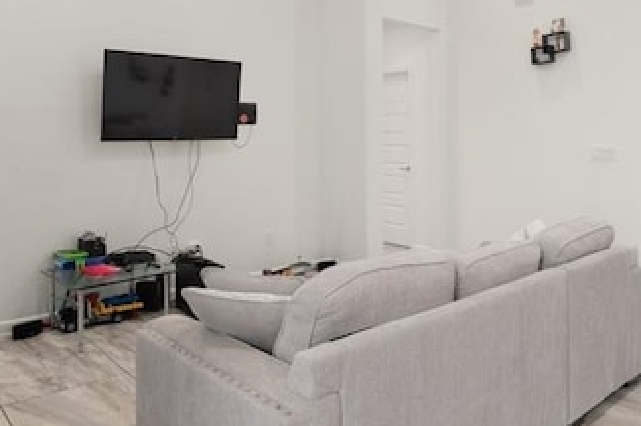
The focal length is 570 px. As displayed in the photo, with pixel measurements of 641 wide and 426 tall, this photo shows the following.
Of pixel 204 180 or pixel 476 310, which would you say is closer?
pixel 476 310

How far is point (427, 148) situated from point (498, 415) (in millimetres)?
4240

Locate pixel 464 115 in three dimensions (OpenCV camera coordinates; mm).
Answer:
(1480, -1014, 5729)

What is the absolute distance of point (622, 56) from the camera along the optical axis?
442 cm

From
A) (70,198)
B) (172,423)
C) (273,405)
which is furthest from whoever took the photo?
(70,198)

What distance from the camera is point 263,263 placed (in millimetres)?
5276

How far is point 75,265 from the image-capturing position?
3.93 meters

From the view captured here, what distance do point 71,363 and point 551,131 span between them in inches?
162

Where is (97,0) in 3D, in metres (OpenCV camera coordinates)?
(-1.63, -1.56, 4.07)

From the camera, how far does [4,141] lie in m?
3.79

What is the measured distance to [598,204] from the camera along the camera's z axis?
473 cm

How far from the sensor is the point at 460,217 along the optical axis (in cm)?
591

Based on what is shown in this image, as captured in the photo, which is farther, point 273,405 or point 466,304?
point 466,304

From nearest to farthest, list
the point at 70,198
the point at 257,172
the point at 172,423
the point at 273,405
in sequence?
1. the point at 273,405
2. the point at 172,423
3. the point at 70,198
4. the point at 257,172

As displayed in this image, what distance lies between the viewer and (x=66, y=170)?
4.08 m

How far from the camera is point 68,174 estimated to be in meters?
4.09

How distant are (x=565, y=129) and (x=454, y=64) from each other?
1.43 m

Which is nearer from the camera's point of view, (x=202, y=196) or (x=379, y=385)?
(x=379, y=385)

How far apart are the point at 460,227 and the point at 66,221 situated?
12.1 feet

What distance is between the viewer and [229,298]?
1855 millimetres

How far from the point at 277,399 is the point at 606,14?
14.4ft

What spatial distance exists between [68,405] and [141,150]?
2041mm

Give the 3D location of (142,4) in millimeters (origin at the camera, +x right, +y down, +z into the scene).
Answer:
(-1372, -1616, 4289)
